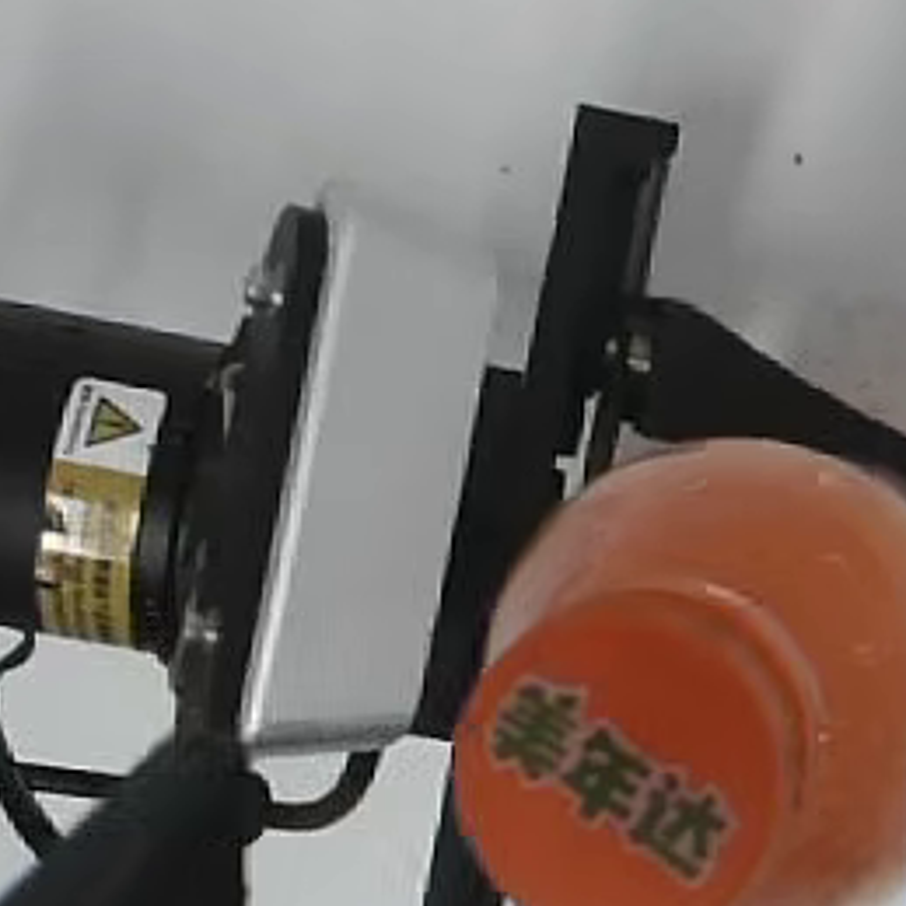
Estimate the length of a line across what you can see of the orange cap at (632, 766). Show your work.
True size ≈ 2.9 cm
Opposite edges: (456, 766), (795, 766)
Size in the image = 795 - 456 = 339 px
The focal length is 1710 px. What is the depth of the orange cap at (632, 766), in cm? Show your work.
Depth = focal length × true size / size in the image = 1710 × 2.9 / 339 = 14.6 cm
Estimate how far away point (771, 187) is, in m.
0.38
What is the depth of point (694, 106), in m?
0.39
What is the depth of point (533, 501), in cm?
26.7
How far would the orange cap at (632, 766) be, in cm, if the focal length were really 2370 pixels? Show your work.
Depth = focal length × true size / size in the image = 2370 × 2.9 / 339 = 20.3 cm
